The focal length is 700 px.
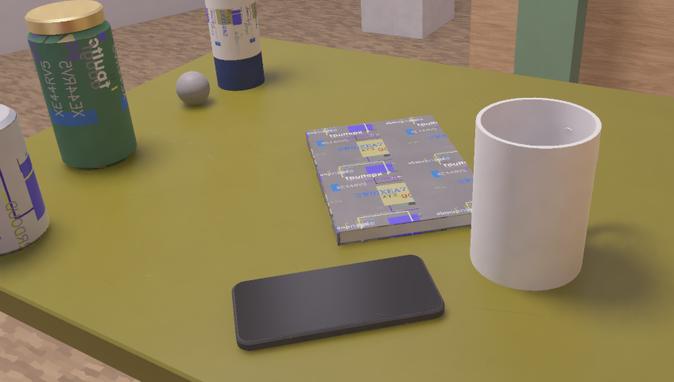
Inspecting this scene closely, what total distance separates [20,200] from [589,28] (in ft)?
7.900

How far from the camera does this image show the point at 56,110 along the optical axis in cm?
67.1

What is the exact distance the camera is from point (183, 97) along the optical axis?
2.682ft

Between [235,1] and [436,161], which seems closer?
[436,161]

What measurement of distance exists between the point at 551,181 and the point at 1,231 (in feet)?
1.400

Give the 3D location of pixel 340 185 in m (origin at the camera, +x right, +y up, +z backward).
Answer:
(0.003, 0.005, -0.620)

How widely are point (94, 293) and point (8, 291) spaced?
0.070 m

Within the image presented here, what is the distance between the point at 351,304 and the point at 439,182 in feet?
0.574

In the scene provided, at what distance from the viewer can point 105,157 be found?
69.6 centimetres

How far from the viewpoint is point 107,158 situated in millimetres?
698

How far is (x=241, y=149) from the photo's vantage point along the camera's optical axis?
72.6cm

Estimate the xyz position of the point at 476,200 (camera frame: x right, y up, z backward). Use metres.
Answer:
(0.100, -0.007, -0.501)

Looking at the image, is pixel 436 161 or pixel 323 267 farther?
pixel 436 161

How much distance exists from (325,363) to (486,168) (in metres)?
0.169

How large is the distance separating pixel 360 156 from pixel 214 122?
0.674ft

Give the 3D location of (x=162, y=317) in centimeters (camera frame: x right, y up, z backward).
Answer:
(-12.4, -9.0, -49.8)

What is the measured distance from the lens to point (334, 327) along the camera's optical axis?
0.466 m

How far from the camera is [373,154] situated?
66.8cm

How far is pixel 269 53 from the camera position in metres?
0.986

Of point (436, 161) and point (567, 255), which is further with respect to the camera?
point (436, 161)

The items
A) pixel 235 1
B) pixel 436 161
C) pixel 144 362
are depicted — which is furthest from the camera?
pixel 235 1

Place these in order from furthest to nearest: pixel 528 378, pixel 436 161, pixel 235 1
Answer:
1. pixel 235 1
2. pixel 436 161
3. pixel 528 378

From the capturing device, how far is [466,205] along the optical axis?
57.9cm
